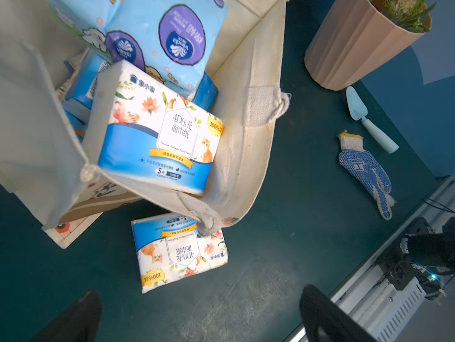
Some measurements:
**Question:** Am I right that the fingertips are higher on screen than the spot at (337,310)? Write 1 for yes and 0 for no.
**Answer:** 1.

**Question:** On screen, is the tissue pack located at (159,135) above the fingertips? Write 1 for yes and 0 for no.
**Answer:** 1.

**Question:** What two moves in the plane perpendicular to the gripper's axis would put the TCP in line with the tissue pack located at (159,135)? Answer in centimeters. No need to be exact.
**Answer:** Move 3 centimeters to the left and 4 centimeters up.

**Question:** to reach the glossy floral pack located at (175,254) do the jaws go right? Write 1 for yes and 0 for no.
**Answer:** 0

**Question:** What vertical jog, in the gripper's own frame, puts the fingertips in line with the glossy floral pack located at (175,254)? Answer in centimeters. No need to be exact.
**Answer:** You'd move 13 centimeters down.

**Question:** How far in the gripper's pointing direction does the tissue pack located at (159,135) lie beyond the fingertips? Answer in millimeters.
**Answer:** 103 millimeters or so.

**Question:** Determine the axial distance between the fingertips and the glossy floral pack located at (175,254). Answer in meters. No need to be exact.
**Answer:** 0.13 meters.

